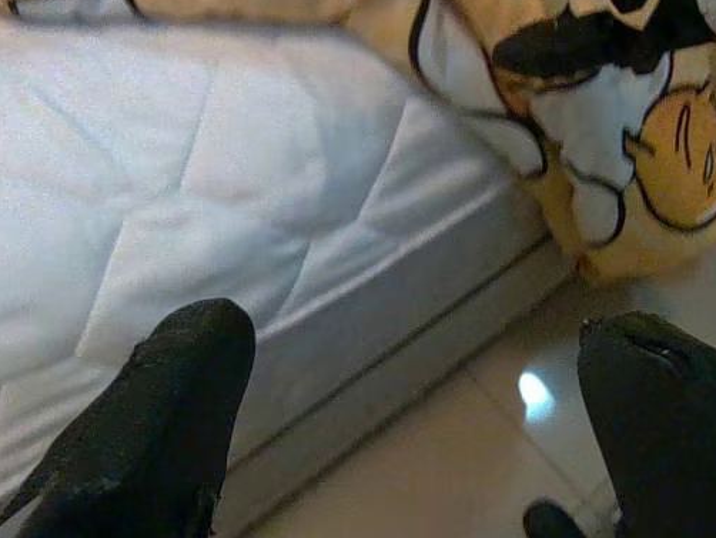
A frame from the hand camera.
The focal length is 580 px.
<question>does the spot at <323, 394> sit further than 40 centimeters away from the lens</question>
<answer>Yes.</answer>
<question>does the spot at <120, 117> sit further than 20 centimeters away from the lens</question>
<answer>Yes.</answer>
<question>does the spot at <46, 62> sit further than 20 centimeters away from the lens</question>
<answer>Yes.</answer>
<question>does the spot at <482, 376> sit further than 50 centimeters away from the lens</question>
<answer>Yes.</answer>
